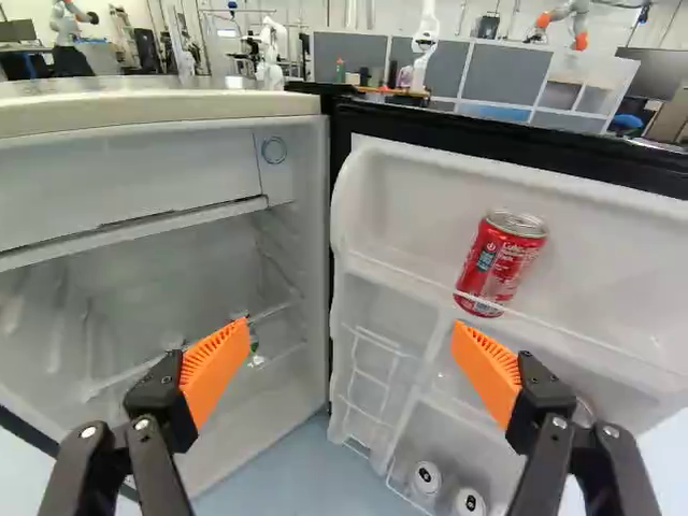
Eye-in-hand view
The fridge door at (404, 203) vs point (579, 477): is the first one farther from the camera? True or false?
true
Which has the larger distance to the camera, point (393, 72) or point (291, 251)?
point (393, 72)
Along the viewing direction, how far away is point (191, 420)? (in inches) A rough figure will do.
5 in
How far is the fridge door at (404, 203) located from point (579, 477)? (in inches) A rough figure will do.
11 in
Tell me: point (528, 472) or point (80, 225), which is nearer the camera?
point (528, 472)
Tell me the distance between the camera and point (243, 186). (in inches) A rough figure will do.
15 in
